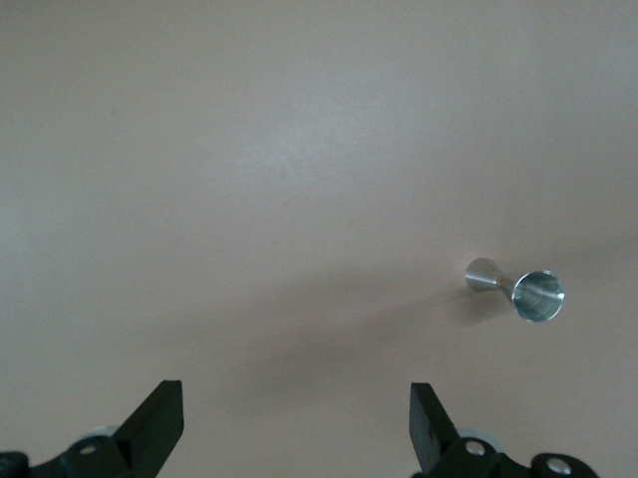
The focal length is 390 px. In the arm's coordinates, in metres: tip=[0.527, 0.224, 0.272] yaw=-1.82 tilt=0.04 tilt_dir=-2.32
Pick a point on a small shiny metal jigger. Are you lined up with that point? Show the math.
Small shiny metal jigger: pixel (536, 296)
Where the gripper would land: (305, 270)
Offset right in the picture ≈ 0.217 m
Offset up in the picture ≈ -0.013 m
Picture right, in the arm's axes = (cos(yaw), sin(yaw)) = (cos(-1.82), sin(-1.82)) = (-0.247, -0.969)
Picture up, in the arm's axes = (-sin(yaw), cos(yaw)) = (0.969, -0.247)
Move = offset right × picture right + offset up × picture up = 0.217 × (-0.247, -0.969) + (-0.013) × (0.969, -0.247) = (-0.066, -0.207) m
Target = tip + move = (0.527, 0.224) + (-0.066, -0.207) = (0.461, 0.017) m
Distance to move = √((-0.066)² + (-0.207)²) = 0.217 m
Lined up (within 0.02 m)? 0.217 ≥ 0.02, so no
